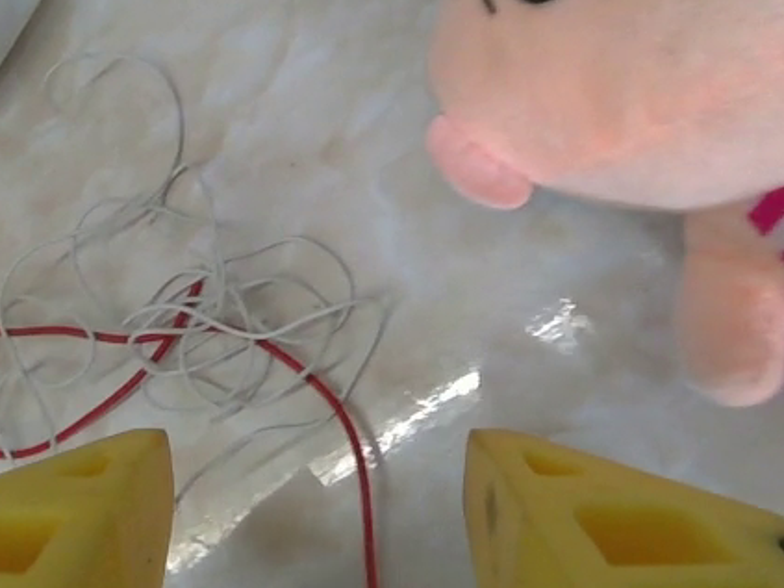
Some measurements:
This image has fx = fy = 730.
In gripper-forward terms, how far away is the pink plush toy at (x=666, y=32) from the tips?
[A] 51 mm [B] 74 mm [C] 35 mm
[B] 74 mm

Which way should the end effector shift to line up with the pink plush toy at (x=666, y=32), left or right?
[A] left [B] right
[B] right

